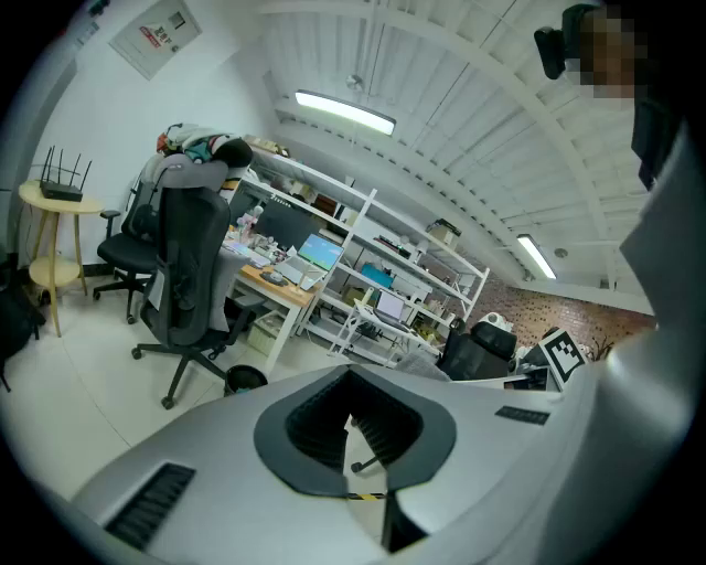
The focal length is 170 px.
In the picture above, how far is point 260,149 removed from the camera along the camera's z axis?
5.751 ft

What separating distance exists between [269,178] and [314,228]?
174.7 cm

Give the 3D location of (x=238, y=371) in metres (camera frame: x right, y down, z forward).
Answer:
(-0.656, 0.538, 0.786)

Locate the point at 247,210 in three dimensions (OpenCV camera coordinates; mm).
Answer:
(-1168, -775, 1616)

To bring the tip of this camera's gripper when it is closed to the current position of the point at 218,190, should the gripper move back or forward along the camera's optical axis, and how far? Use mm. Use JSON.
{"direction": "forward", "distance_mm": 376}

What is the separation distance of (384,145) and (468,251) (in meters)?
2.57

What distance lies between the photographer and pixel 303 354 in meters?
1.69

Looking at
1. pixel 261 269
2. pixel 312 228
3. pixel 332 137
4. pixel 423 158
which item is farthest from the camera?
pixel 332 137

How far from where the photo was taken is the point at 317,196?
2466 millimetres

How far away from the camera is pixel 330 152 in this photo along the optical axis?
246.2 cm

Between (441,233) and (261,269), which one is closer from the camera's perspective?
(261,269)

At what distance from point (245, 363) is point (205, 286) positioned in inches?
37.84

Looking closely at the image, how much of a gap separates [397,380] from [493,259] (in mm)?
4076

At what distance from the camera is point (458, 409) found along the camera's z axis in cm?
4.8

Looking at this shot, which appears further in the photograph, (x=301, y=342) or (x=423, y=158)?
(x=423, y=158)

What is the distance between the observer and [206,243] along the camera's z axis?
441 millimetres

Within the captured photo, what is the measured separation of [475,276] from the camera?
244.7cm

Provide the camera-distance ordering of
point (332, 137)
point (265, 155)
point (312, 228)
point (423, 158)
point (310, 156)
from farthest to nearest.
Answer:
1. point (310, 156)
2. point (332, 137)
3. point (423, 158)
4. point (265, 155)
5. point (312, 228)

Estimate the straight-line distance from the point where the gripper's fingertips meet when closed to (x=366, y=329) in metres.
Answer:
2.82

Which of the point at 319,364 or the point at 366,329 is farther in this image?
the point at 366,329

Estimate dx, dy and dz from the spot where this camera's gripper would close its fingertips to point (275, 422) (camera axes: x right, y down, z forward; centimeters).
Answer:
(-3.6, -0.1, -6.3)

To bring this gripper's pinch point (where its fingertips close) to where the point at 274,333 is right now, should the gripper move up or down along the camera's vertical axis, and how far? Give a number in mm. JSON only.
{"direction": "down", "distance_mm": 427}

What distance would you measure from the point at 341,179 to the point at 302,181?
3.427 ft

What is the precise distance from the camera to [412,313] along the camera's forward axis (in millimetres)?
2754

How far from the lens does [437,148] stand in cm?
180.3

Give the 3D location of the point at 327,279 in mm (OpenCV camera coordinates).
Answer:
(-294, 8, 1966)

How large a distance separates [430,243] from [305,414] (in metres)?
2.54
